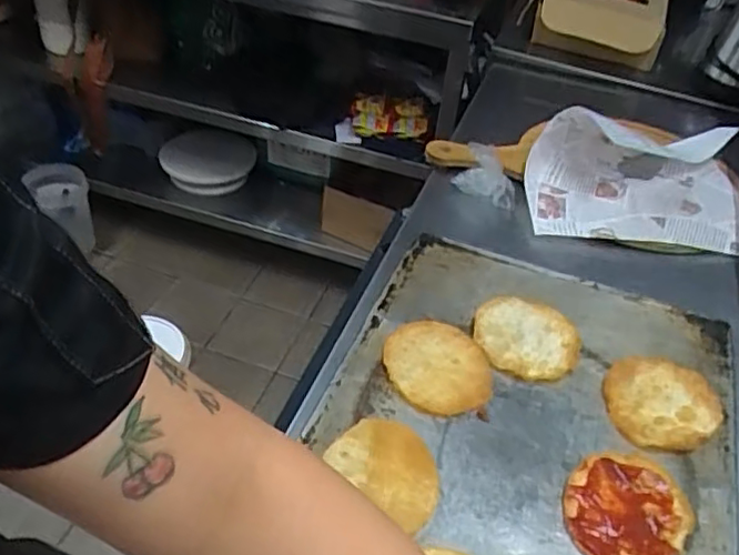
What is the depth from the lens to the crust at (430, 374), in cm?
61.0
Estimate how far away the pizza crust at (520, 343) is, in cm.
64.2
